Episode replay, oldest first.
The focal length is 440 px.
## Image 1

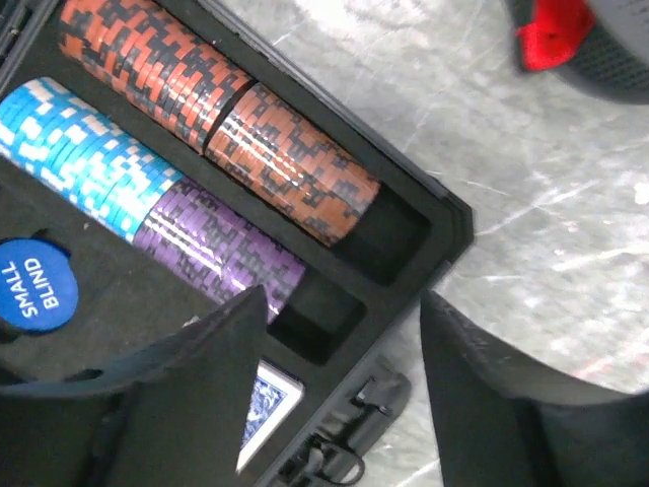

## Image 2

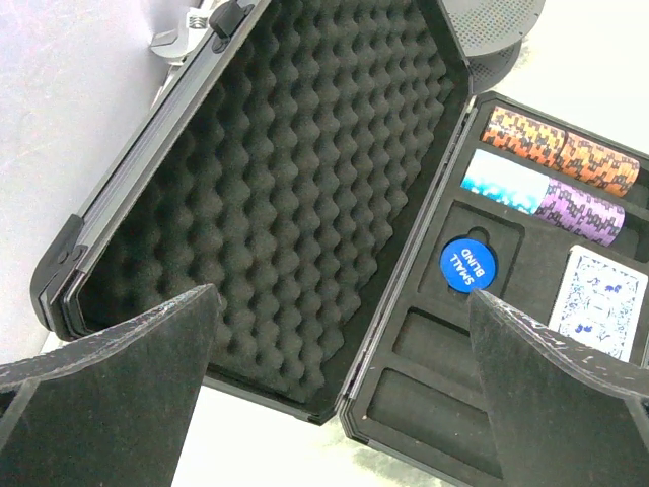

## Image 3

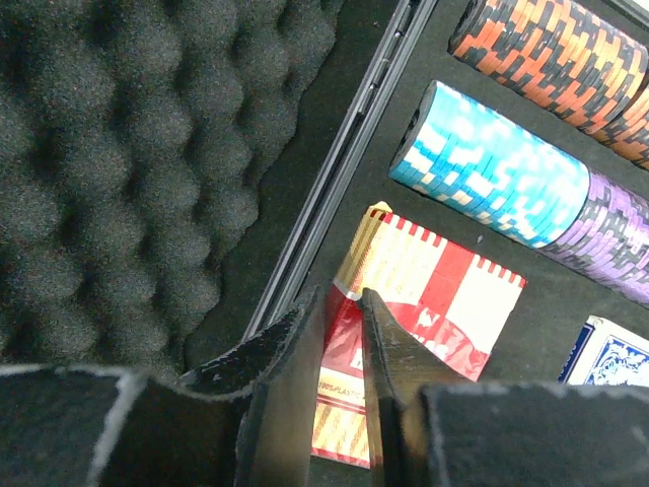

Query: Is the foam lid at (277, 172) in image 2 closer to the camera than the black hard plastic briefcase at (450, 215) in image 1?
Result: No
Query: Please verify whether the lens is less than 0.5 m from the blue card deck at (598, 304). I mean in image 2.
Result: Yes
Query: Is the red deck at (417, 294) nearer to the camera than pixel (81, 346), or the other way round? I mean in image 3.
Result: Pixel (81, 346)
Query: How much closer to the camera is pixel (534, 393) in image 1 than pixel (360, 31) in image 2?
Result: 0.257 m
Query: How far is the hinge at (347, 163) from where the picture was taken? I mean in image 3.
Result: 0.159 m
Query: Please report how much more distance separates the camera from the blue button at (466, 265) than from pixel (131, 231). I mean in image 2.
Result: 0.153 m
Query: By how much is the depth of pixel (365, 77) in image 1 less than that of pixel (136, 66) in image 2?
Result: 0.239 m
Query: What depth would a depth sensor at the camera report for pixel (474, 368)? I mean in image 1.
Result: 0.079 m
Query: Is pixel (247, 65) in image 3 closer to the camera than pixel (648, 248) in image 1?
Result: Yes
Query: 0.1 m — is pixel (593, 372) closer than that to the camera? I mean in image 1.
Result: No
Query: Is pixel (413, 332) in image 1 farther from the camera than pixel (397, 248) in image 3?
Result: Yes
